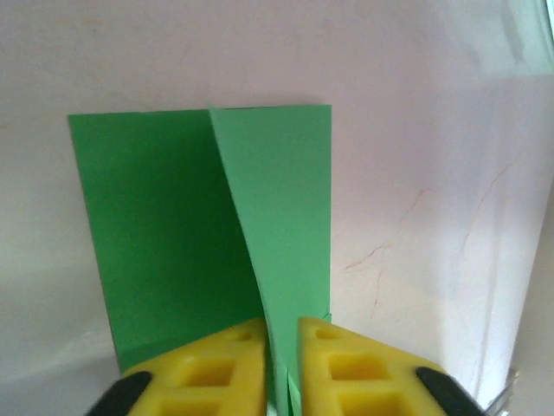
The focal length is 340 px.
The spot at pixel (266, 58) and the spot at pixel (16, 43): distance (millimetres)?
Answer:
73mm
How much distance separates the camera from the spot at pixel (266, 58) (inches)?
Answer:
4.8in
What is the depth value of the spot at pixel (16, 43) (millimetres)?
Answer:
76mm
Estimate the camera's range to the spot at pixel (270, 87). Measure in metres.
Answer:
0.125m
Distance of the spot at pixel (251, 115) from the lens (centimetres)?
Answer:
12.0cm
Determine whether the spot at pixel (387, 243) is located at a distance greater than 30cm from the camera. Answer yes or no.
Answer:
no
